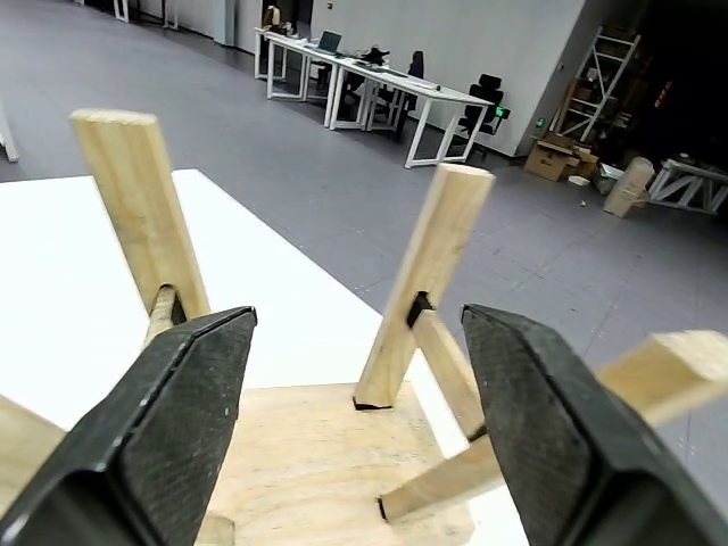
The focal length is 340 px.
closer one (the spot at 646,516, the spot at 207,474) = spot at 646,516
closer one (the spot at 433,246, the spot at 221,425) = spot at 221,425
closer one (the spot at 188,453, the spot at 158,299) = spot at 188,453
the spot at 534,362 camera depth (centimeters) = 6.5
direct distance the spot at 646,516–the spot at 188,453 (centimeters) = 7.5
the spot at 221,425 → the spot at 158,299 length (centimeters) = 10.8
